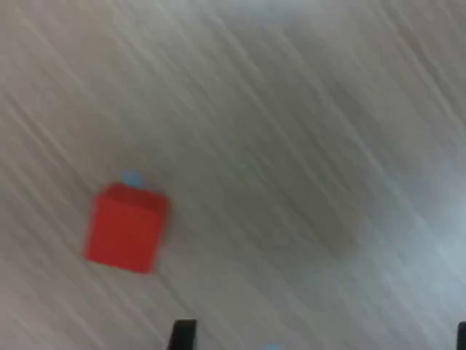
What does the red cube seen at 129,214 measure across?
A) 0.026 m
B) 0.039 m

A)

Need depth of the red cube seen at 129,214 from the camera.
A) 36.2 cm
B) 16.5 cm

B)

